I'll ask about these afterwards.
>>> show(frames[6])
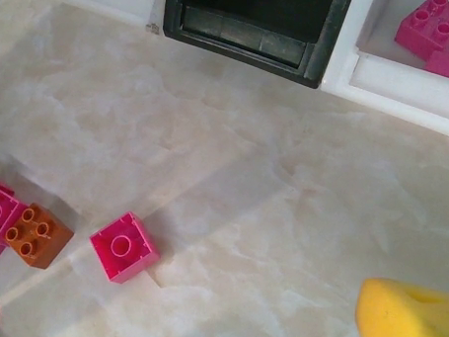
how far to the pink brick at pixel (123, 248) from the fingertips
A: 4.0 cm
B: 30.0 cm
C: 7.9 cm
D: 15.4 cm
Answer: D: 15.4 cm
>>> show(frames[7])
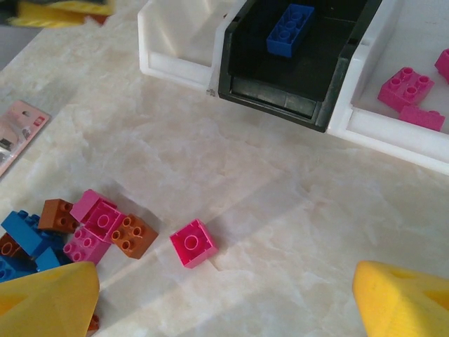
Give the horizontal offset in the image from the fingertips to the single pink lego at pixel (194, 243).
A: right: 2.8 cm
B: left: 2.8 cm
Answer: B: left: 2.8 cm
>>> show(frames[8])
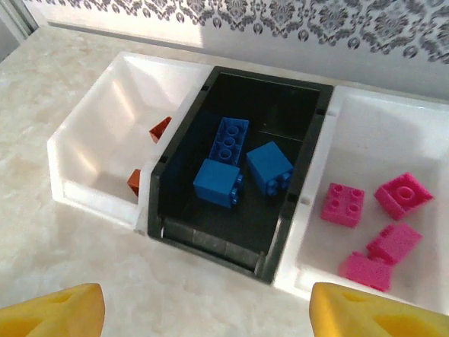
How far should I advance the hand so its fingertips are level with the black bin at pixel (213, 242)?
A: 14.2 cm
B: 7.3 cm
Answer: A: 14.2 cm
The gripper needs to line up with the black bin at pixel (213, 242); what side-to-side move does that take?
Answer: right: 0.7 cm
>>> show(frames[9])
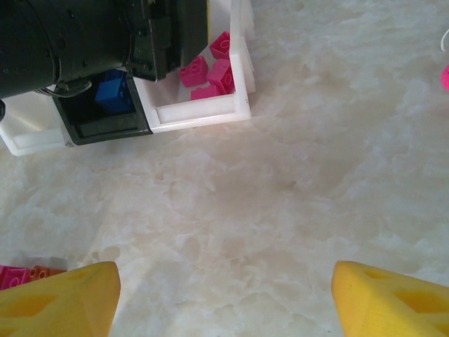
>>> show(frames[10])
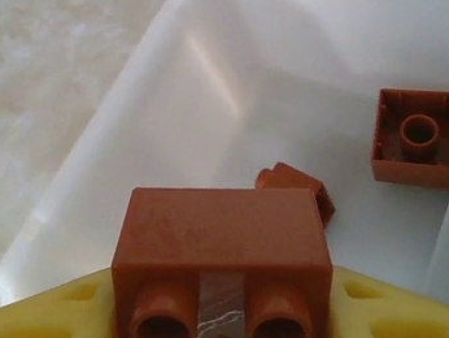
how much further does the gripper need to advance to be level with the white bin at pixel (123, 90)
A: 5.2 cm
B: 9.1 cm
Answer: B: 9.1 cm
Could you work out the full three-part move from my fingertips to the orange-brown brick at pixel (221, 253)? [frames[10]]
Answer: right: 0.0 cm, then up: 1.9 cm, then back: 1.0 cm
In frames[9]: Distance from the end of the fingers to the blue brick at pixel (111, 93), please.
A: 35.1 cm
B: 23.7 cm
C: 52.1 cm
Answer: A: 35.1 cm
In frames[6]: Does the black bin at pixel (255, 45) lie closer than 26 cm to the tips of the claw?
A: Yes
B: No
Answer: A: Yes
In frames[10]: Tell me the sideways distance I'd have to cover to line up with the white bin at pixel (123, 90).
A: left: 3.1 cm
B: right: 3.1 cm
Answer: A: left: 3.1 cm
